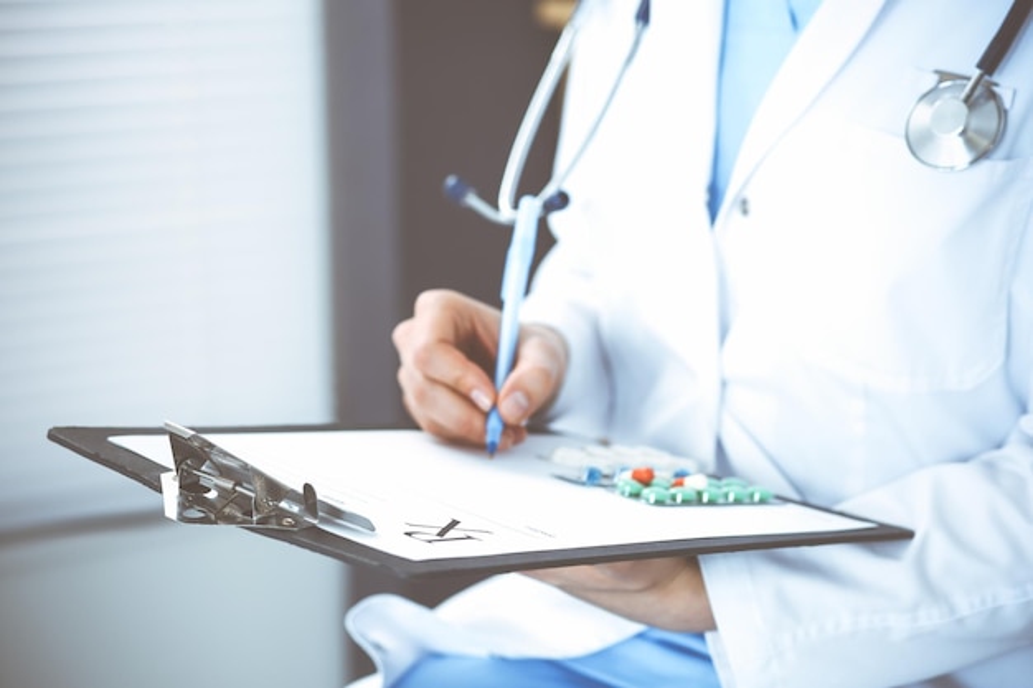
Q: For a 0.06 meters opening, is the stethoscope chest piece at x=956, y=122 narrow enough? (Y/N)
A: Y
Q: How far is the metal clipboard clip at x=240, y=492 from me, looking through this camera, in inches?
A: That's 25.5 inches.
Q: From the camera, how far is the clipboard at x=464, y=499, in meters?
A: Depth: 0.715 meters.
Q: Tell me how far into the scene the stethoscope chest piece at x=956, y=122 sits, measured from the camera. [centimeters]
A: 78.0 centimeters.
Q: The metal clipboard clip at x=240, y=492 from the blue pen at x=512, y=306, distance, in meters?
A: My estimate is 0.237 meters.
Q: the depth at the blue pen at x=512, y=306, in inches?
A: Looks like 33.3 inches.
